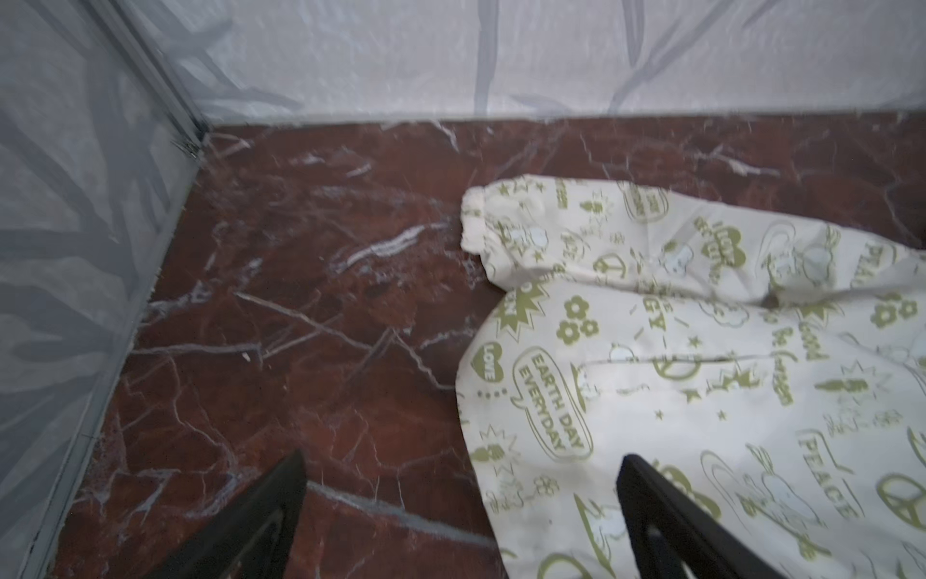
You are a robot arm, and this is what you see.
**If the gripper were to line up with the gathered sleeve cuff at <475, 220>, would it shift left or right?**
right

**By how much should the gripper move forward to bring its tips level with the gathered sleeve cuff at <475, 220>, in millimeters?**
257 mm

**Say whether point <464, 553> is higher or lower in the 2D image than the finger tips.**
lower

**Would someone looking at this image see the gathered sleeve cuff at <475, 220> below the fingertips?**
no

